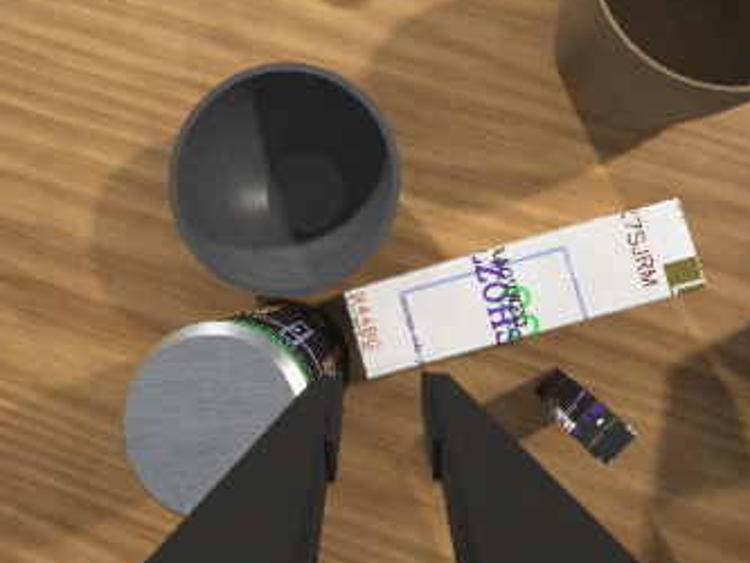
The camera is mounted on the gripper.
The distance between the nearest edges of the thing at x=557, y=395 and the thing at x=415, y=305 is 3.3cm.
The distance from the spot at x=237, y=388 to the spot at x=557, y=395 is 15.8cm.
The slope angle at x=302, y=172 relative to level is 0 deg.
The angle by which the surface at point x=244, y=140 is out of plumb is 39 deg.
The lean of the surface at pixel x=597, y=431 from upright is 90 deg.
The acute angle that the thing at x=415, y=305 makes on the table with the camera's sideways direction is 16 deg.
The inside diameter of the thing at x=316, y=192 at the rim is 10.6cm.
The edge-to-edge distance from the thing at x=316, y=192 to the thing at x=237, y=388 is 0.5cm.
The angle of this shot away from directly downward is 5 deg.
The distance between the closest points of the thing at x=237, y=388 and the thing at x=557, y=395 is 10.2cm.
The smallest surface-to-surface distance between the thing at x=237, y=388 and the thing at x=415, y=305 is 1.5cm.
